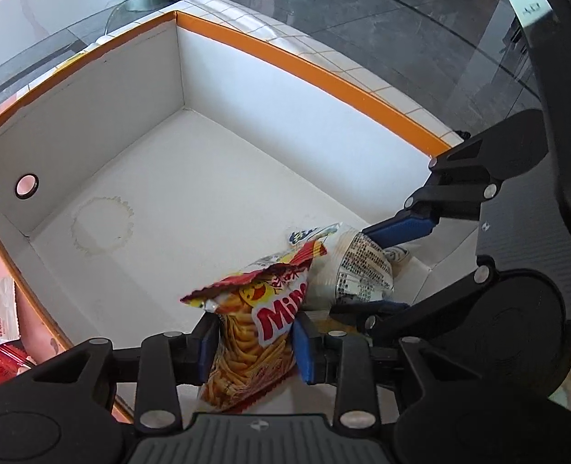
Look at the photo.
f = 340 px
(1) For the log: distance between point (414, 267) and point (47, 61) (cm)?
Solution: 143.2
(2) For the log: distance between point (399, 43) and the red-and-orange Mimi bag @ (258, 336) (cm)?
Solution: 152.9
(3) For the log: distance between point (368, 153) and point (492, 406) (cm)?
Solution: 20.1
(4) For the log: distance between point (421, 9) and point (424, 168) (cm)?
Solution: 202.3
